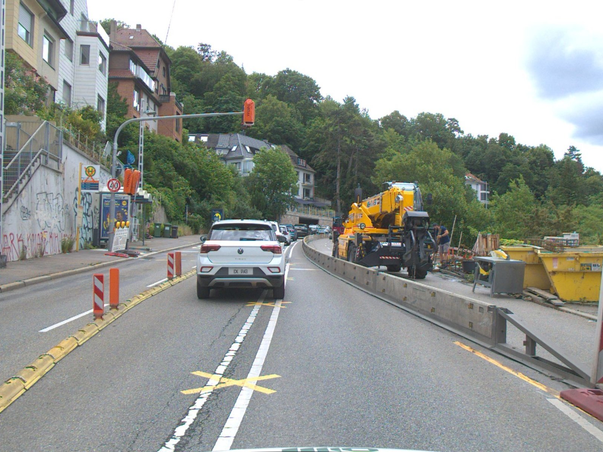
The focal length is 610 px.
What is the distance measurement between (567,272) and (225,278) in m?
7.33

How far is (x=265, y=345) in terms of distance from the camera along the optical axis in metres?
7.63

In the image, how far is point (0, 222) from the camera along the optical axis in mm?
16870

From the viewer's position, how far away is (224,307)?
1095cm

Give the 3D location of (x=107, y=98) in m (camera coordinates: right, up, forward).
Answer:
(-16.86, 10.56, 52.63)

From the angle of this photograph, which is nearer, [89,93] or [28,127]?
[28,127]

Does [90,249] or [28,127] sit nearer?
[28,127]

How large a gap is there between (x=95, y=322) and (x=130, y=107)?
60263 mm

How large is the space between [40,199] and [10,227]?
2.72 meters

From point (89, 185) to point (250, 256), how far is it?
16.0 meters

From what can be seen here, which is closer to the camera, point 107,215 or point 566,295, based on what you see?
point 566,295

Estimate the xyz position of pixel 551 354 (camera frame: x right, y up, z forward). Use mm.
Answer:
(2966, -1455, 7249)

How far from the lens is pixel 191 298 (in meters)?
12.2

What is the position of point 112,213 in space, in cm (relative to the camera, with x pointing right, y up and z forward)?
(-898, 58, 2882)

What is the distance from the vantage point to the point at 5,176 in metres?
17.5

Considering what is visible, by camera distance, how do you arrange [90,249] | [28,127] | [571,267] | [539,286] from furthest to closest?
[90,249] → [28,127] → [539,286] → [571,267]

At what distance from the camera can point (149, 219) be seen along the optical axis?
139 ft

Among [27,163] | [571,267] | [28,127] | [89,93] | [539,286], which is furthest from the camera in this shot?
[89,93]

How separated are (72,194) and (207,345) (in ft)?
64.4

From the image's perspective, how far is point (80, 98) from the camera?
48780 mm

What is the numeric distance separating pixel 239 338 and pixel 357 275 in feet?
26.3

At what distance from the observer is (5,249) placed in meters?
18.4

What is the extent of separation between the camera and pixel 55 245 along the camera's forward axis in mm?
22905
